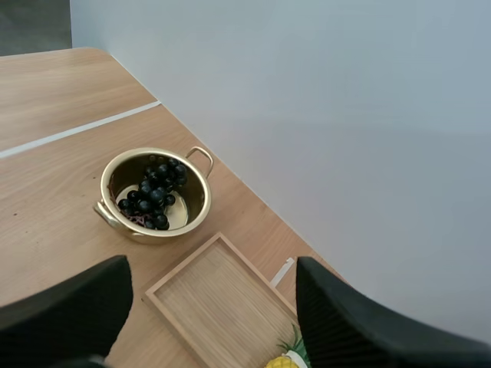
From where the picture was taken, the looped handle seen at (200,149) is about 516 millimetres away.
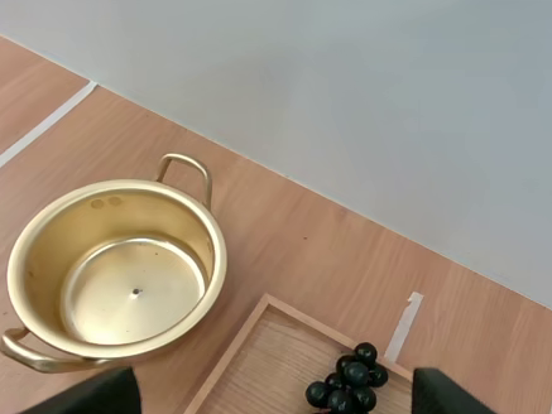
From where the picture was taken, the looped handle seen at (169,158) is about 437 millimetres away.
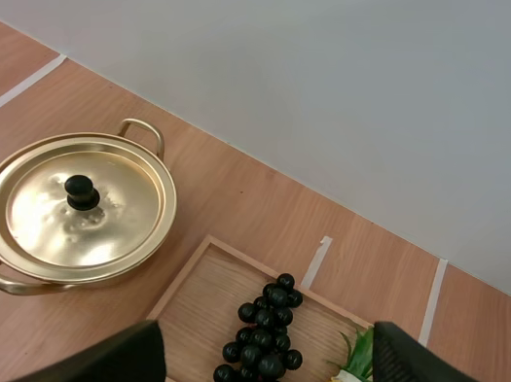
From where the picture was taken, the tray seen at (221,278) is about 434 millimetres away.
